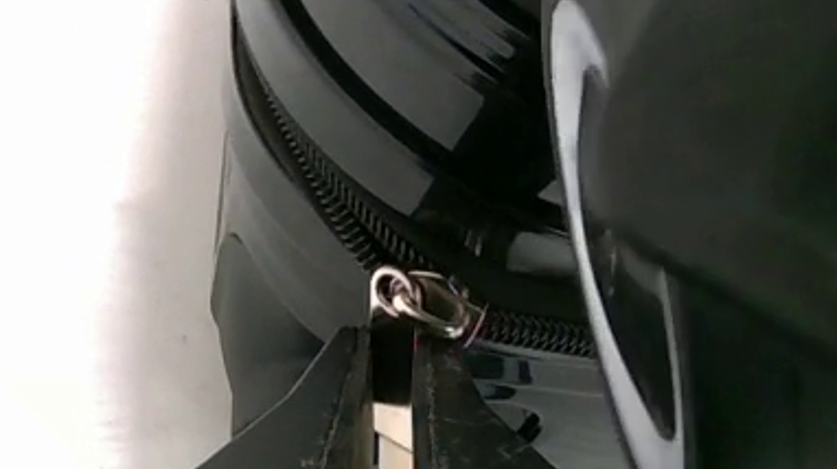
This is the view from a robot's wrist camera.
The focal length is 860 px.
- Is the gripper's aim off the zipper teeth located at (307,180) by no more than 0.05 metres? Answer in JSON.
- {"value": true}
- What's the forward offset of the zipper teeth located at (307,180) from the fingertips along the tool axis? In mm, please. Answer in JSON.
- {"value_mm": 27}
